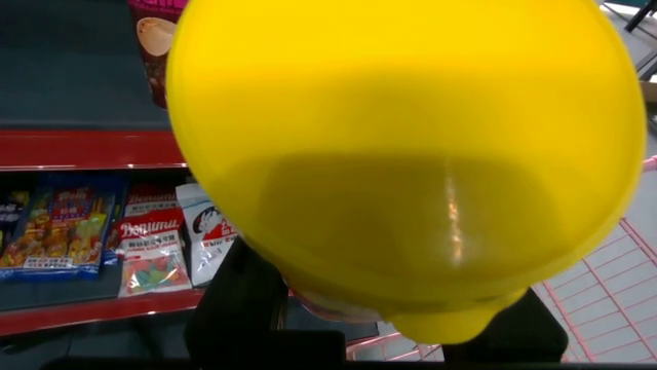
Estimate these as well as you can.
How far is the point at (115,124) from me, looking through this camera?
a. 66 centimeters
b. 34 centimeters
=> b. 34 centimeters
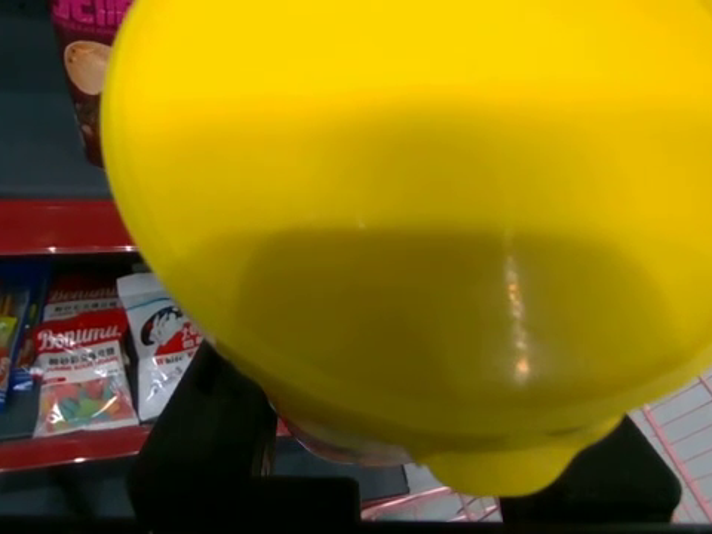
How far is the point at (49,335) from me, looking through this camera?
a. 33 centimeters
b. 67 centimeters
=> b. 67 centimeters
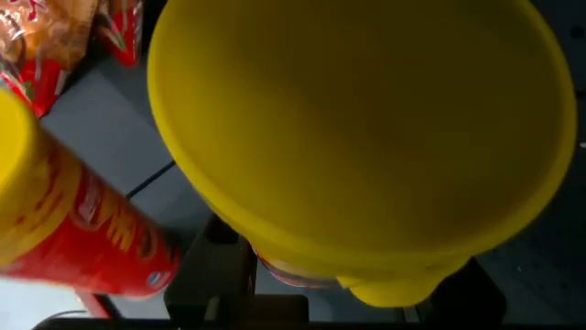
How far is the can near (64,212) from me, looking through this camera?
a. 7 centimeters
b. 13 centimeters
c. 24 centimeters
=> b. 13 centimeters
